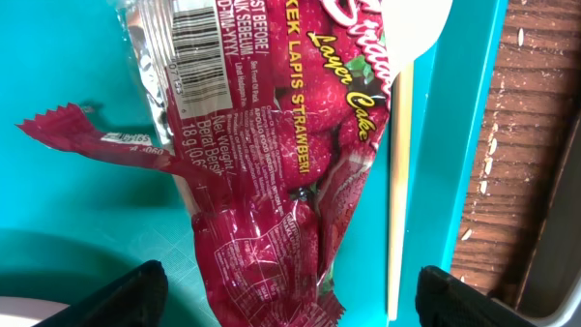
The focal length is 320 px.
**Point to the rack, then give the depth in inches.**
no rack in this image

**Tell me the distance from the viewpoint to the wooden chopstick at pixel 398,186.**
5.2 inches

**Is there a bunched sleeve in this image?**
no

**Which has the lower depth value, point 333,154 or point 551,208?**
point 333,154

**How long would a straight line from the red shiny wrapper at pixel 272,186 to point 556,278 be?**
5.6 inches

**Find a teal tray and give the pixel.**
79,215

